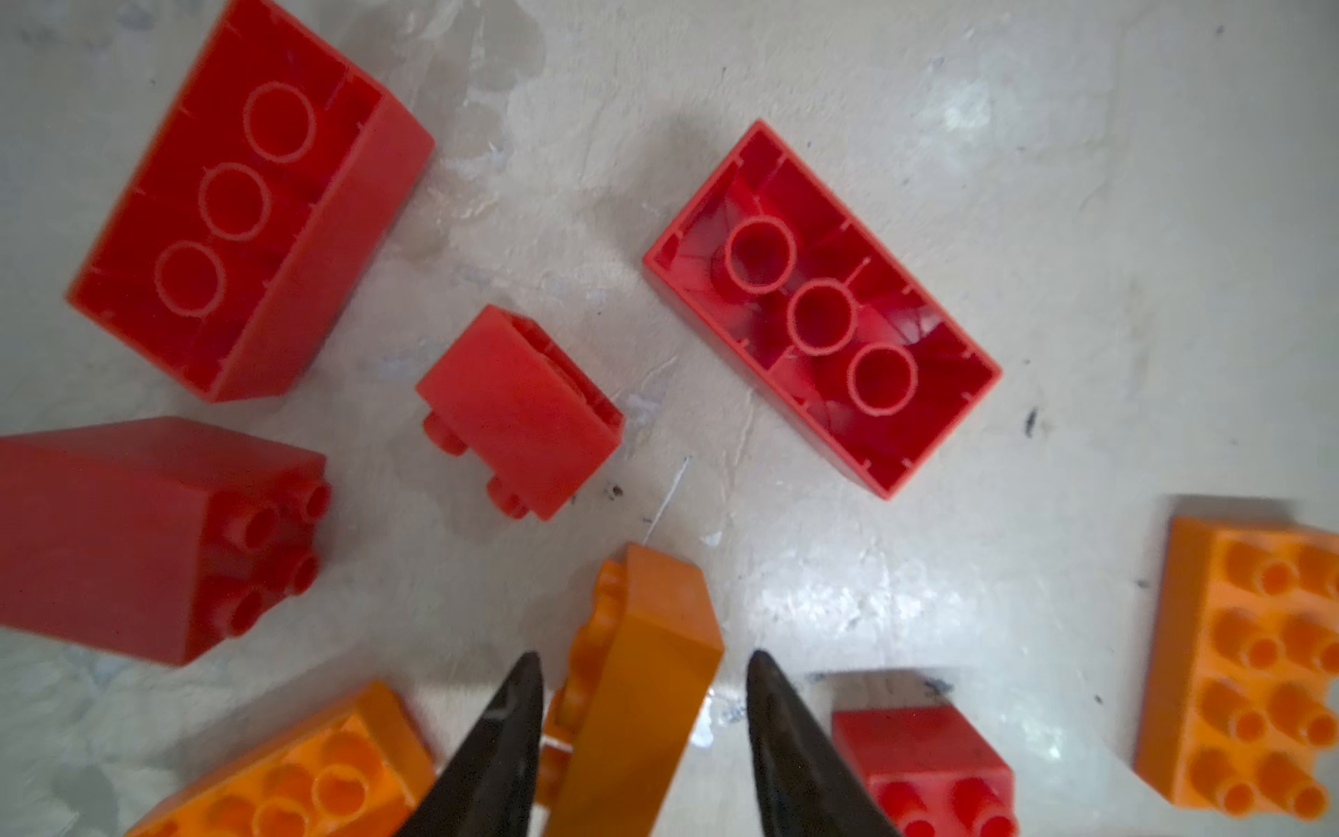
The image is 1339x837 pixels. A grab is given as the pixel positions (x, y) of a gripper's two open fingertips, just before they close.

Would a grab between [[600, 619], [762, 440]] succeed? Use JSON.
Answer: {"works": false, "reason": "misses"}

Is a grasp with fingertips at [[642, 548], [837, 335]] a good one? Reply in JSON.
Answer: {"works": false, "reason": "misses"}

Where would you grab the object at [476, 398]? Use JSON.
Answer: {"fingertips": [[464, 492], [615, 329]]}

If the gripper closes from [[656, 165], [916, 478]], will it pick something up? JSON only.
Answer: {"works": true}

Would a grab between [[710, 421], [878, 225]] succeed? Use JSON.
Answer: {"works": true}

